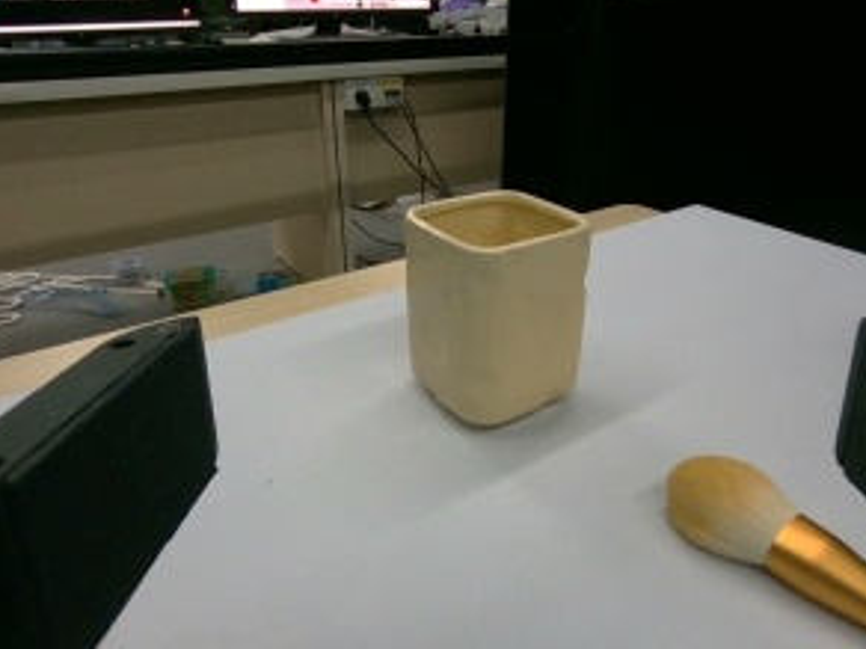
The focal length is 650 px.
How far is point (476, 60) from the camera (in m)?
1.38
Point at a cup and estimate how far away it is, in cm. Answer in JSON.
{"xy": [499, 303], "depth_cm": 31.6}
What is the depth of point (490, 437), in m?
0.35
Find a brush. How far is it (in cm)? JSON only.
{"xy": [796, 546], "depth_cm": 25.5}
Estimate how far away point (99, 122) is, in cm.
142.8
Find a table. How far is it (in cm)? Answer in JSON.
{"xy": [410, 528], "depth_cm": 29.1}
